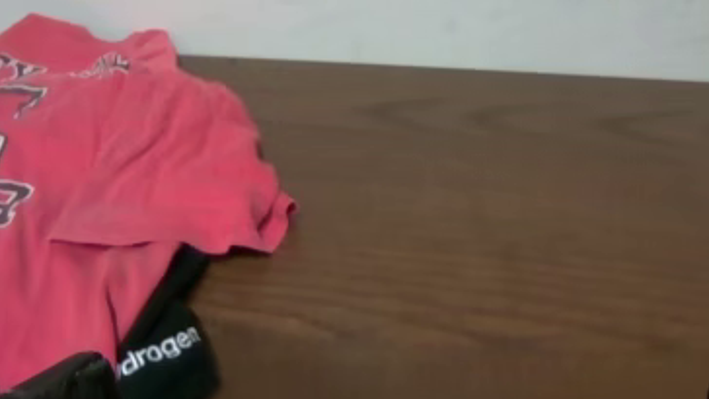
(1) What is the Euclidean distance between the point at (x=170, y=250) and the point at (x=571, y=378)?
[a] 21.6 centimetres [b] 10.1 centimetres [c] 46.4 centimetres [d] 99.6 centimetres
Solution: a
(2) Of the two, the point at (x=170, y=250) and the point at (x=431, y=98), which is closest to the camera?
[a] the point at (x=431, y=98) [b] the point at (x=170, y=250)
Solution: b
(3) Is it the point at (x=314, y=84) or the T-shirt at (x=141, y=180) that's closer to the camera?
[a] the point at (x=314, y=84) [b] the T-shirt at (x=141, y=180)
Solution: b
(4) Given the point at (x=193, y=220) and the point at (x=355, y=374), return the one closer to the camera.
[a] the point at (x=193, y=220) [b] the point at (x=355, y=374)
Solution: b
